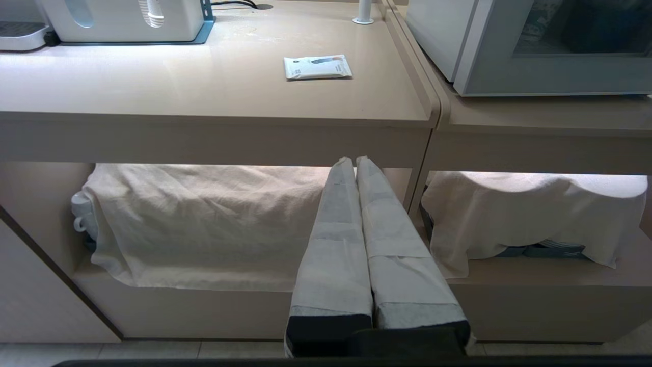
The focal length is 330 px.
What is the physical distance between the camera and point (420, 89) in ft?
1.869

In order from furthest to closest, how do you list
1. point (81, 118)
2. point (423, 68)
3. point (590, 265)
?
point (590, 265) → point (423, 68) → point (81, 118)

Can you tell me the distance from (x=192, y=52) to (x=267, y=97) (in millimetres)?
268

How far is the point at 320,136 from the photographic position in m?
0.546

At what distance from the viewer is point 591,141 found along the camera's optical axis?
550 millimetres

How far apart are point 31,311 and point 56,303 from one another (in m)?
0.111

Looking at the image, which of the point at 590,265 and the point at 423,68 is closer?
the point at 423,68

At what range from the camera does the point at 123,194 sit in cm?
84.1

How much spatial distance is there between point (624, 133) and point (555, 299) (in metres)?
0.599

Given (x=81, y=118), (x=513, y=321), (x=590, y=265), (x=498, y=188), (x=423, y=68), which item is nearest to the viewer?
(x=81, y=118)

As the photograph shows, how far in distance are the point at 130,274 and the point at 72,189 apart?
261mm

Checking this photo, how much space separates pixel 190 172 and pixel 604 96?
91.8 centimetres

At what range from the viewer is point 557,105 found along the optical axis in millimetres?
582

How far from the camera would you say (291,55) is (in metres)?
0.703

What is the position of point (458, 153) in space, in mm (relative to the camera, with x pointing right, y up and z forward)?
(232, 60, 577)

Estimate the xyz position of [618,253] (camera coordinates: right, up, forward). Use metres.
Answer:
(0.776, -0.172, 0.871)

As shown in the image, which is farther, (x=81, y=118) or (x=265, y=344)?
(x=265, y=344)

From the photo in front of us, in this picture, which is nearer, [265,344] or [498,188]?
[498,188]

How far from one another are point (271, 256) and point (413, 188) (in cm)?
43.1

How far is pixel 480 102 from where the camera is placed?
57.7cm

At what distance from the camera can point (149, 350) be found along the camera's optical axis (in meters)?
1.119

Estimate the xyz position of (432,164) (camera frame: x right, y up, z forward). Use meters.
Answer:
(0.195, 0.043, 0.603)

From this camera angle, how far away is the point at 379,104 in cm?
55.8
